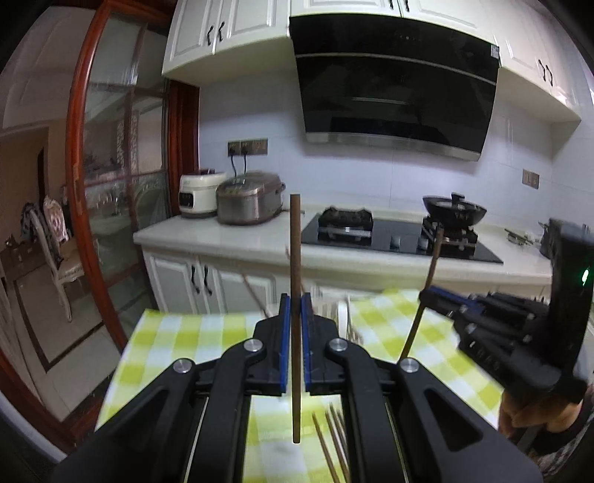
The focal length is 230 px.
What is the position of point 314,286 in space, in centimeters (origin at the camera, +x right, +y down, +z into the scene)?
(6.2, 13.8, 75.1)

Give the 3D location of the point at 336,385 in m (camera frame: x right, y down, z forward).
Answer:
(0.013, 0.046, 0.064)

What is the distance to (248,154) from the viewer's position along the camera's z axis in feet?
4.088

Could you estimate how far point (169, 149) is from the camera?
3.884 ft

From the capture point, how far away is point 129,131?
2.897 feet

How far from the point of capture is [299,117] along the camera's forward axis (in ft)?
3.619

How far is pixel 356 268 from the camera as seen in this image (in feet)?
2.164

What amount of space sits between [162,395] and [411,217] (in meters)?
1.253

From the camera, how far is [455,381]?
1.030 ft

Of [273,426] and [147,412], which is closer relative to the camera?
[147,412]

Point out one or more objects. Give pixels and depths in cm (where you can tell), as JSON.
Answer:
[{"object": "checked tablecloth", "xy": [178, 342], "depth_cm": 43.7}, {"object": "dark wooden chopstick", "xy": [295, 320]}]

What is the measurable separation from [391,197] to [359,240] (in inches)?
19.18

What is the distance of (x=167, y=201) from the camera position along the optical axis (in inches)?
51.96

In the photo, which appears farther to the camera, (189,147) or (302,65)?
(189,147)

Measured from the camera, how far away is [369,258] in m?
0.660

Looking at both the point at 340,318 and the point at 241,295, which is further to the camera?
the point at 241,295

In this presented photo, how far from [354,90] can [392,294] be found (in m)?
0.824

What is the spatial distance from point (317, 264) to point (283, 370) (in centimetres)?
62.2
